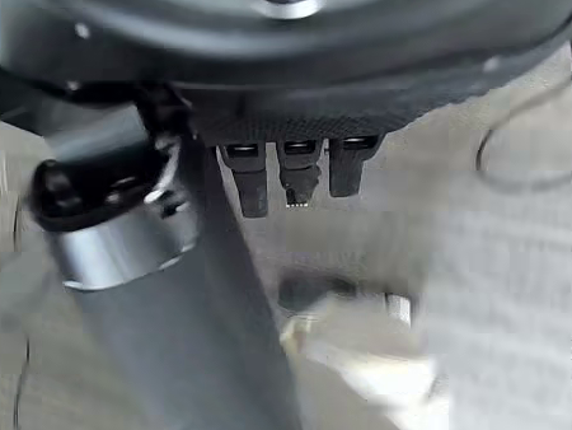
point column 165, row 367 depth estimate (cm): 6.9
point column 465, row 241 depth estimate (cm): 52.1
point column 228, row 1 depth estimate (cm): 4.7
